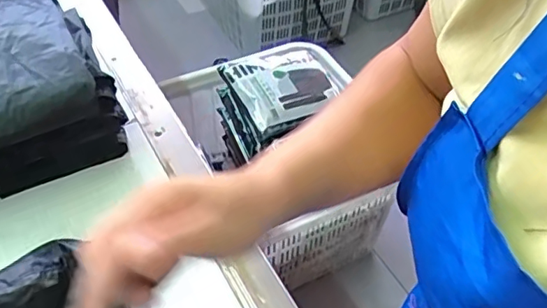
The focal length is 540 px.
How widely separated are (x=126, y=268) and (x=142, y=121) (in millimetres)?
504

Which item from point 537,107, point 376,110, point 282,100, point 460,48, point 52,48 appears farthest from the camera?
point 282,100

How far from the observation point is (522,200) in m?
0.235

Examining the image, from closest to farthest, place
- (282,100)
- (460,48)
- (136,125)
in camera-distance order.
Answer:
(460,48) < (136,125) < (282,100)

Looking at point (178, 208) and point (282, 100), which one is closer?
point (178, 208)

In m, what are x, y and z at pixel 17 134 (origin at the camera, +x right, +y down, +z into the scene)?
(-0.282, -0.021, 0.599)

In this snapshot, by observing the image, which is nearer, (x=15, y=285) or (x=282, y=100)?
(x=15, y=285)

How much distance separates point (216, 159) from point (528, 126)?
151.8cm

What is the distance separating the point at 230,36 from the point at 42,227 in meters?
1.959

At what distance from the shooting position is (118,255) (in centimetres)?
25.7

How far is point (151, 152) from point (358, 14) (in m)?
2.081

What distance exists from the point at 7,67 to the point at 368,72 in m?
0.424

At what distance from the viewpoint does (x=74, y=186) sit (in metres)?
0.654

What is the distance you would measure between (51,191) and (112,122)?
109 millimetres

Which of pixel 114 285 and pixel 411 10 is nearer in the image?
pixel 114 285

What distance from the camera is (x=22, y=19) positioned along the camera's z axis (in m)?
0.684

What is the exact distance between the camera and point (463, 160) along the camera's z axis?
26.4cm

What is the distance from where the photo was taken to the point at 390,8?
105.28 inches

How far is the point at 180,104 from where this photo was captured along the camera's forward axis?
5.282ft

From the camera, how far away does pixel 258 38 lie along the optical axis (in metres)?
2.400

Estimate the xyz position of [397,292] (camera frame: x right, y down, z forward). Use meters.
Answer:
(0.336, 0.375, 1.472)

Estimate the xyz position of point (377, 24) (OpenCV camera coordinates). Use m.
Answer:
(0.514, -0.637, 2.692)

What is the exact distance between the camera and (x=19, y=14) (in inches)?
27.26
